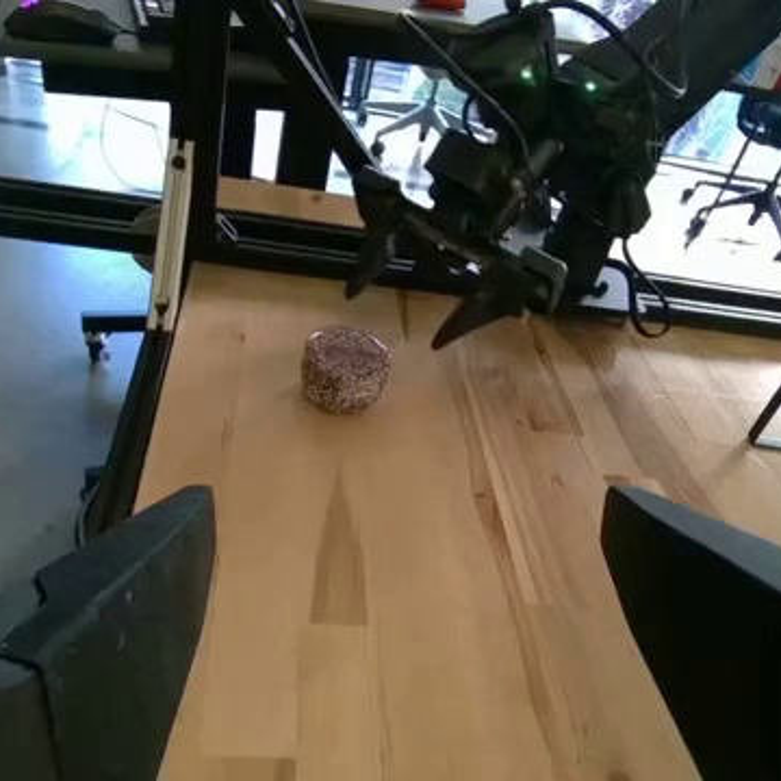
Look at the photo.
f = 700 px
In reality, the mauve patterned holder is 61 mm wide.
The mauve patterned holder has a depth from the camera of 484 mm.
